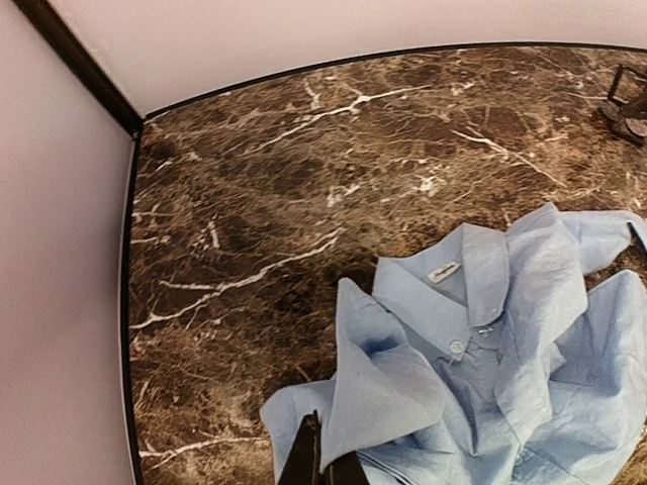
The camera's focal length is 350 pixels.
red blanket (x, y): red blanket not visible
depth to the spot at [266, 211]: 41.5cm
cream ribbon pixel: no cream ribbon in this image
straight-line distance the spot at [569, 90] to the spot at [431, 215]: 35.1cm
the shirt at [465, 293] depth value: 30.6cm
